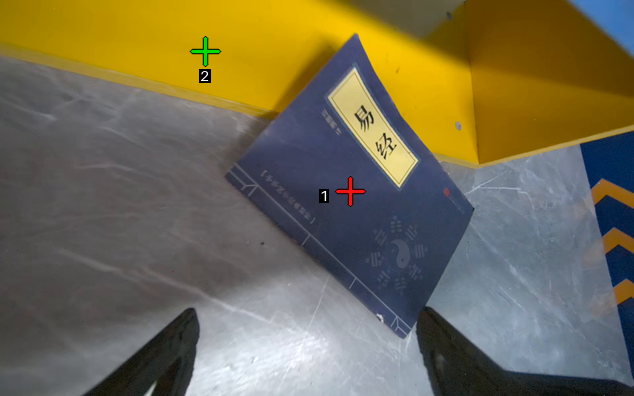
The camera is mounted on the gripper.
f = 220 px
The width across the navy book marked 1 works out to thirteen centimetres.
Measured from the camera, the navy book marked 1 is seventeen centimetres away.
